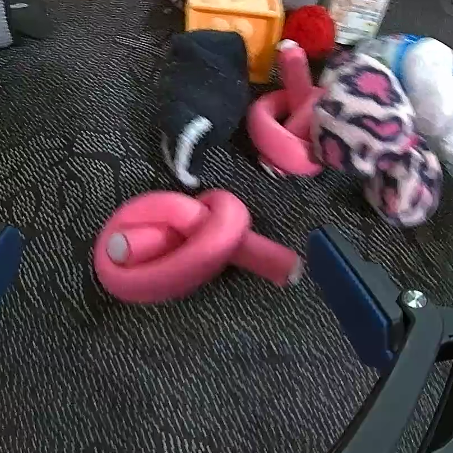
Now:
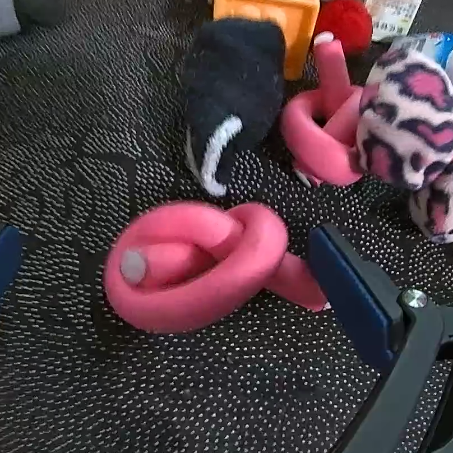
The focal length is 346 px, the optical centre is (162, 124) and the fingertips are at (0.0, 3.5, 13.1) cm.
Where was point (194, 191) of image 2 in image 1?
[171, 184]
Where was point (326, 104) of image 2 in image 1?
[289, 104]
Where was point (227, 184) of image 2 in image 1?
[199, 176]
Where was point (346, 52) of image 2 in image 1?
[309, 56]
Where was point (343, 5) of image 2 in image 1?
[307, 13]
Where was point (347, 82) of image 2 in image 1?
[308, 83]
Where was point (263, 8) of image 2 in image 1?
[230, 19]
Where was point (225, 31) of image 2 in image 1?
[195, 42]
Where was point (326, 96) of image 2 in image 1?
[289, 97]
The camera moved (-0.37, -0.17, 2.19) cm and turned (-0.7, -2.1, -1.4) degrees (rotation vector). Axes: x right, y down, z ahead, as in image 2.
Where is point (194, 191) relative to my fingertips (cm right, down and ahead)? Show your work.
In image 1: (171, 184)
Lens distortion: small
With the camera's turn undone = (171, 184) rotated by (0.7, 2.1, 1.4) degrees = (182, 180)
Shift in x = 182 - 194 = -12 px
Pixels from centre = 182 - 162 = 20 px
Depth = (focal length * move right - pixels from centre * move ahead) / shift = (346 * (-0.37) - 20 * 2.19) / (-12) = (-128.02 - 43.8) / (-12) = -171.82 / (-12) = 14.3 cm
Right of the camera = (x - centre x) * depth / focal length = (194 - 162) * 14.3 / 346 = 1.3 cm
Down from the camera = (y - centre y) * depth / focal length = (191 - 124) * 14.3 / 346 = 2.8 cm
Offset = (right, down, depth) - fingertips = (1.3, 2.8, 14.3) - (0.0, 3.5, 13.1) = (1.3, -0.7, 1.2) cm
Is that point where the fingertips would close? maybe
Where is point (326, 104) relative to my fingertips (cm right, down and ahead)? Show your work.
In image 1: (289, 104)
Lens distortion: too large to triangulate
Estimated depth: about 15.4 cm
Right of the camera: about 7.9 cm
Down from the camera: about -1.0 cm
Offset = (right, down, depth) - fingertips = (7.9, -1.0, 15.4) - (0.0, 3.5, 13.1) = (7.9, -4.5, 2.3) cm
Is that point where the fingertips would close? no
